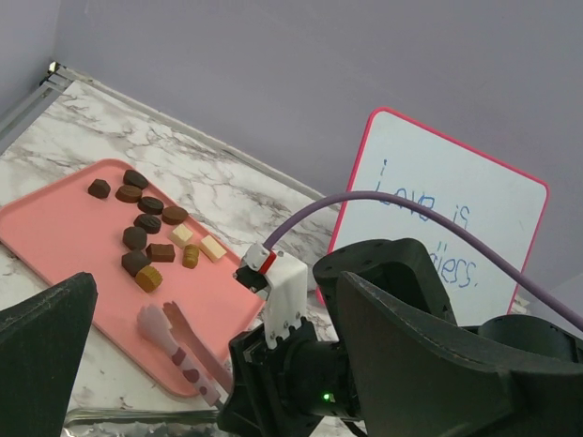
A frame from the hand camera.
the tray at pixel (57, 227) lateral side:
left
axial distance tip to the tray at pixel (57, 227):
23.5 cm
